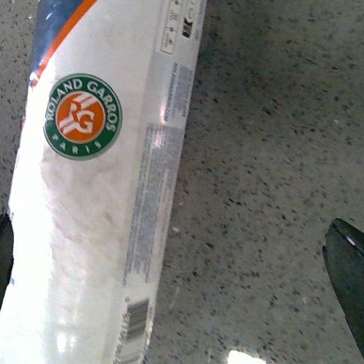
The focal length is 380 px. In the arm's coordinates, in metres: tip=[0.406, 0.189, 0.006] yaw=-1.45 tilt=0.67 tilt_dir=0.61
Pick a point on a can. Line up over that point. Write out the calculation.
Can: at (103, 177)
Where the gripper would land: (211, 198)
Gap right in the image ≈ -0.029 m
Gap up in the image ≈ 0.012 m
Image right, in the arm's axes = (cos(yaw), sin(yaw)) = (cos(-1.45), sin(-1.45)) = (0.121, -0.993)
Image up, in the arm's axes = (-sin(yaw), cos(yaw)) = (0.993, 0.121)
Move = gap right * image right + gap up * image up = -0.029 * (0.121, -0.993) + 0.012 * (0.993, 0.121) = (0.008, 0.030) m
Target = tip + move = (0.406, 0.189) + (0.008, 0.030) = (0.414, 0.219) m
Length of the move = sqrt(0.008^2 + 0.030^2) = 0.031 m
Lined up before the move (within 0.02 m)? 0.031 >= 0.02, so no
